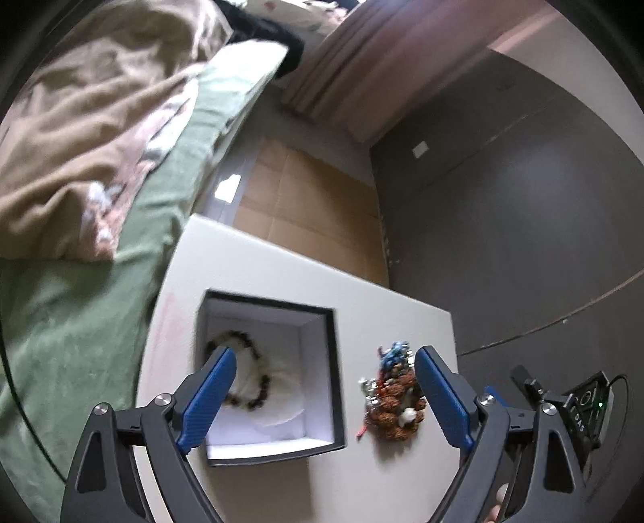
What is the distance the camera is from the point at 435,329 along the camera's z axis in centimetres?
36.7

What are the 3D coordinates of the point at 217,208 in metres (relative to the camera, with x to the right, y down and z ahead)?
(-0.348, -0.231, 0.738)

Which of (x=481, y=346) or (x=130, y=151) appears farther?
(x=481, y=346)

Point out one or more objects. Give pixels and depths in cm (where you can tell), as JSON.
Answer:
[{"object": "tan blanket", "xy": [88, 121]}, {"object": "dark beaded bracelet", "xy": [259, 360]}, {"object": "green sheet", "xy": [80, 306]}, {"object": "dark wall", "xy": [523, 201], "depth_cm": 58.9}, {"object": "white table", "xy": [261, 266], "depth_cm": 24.2}]

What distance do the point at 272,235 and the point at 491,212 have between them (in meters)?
0.77

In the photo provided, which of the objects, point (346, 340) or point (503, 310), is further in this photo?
point (503, 310)

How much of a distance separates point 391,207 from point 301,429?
1163 mm

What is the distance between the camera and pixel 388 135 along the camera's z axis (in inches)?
53.51

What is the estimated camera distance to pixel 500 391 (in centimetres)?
51.9

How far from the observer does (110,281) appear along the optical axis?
153 mm

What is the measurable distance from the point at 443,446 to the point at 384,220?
3.551 ft

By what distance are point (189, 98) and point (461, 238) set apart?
889mm

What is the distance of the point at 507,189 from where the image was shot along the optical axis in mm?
647

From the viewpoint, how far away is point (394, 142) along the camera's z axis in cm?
128.9

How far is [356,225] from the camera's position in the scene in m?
1.09

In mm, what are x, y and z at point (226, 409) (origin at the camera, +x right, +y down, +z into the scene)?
(-77, 103, 166)

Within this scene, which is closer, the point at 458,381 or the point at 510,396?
the point at 458,381

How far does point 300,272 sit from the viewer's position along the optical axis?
0.874 ft
